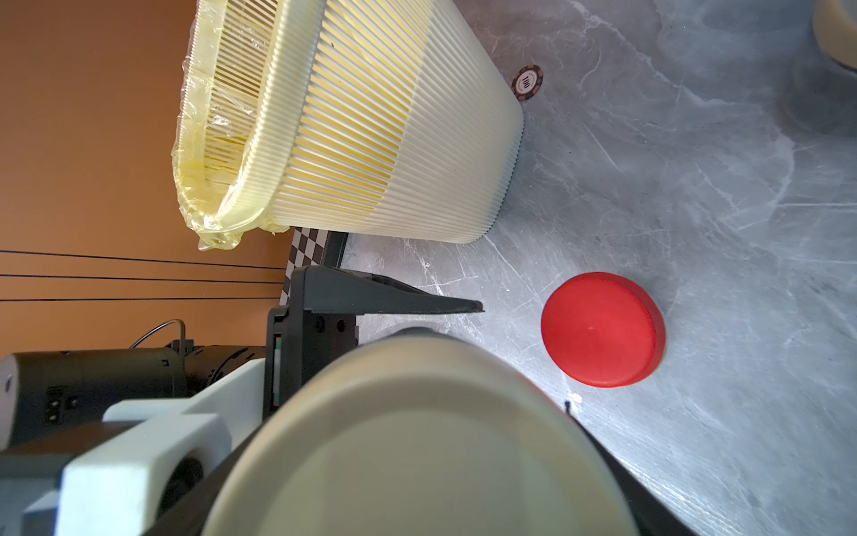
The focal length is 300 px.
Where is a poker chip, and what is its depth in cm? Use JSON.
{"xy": [526, 83], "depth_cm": 38.0}
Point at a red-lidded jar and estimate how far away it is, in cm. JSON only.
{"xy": [602, 330], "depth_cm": 18.9}
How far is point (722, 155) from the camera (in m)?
0.26
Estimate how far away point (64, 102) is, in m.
0.47
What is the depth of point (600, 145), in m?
0.32
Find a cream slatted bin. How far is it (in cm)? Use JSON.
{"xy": [347, 129], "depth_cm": 19.2}
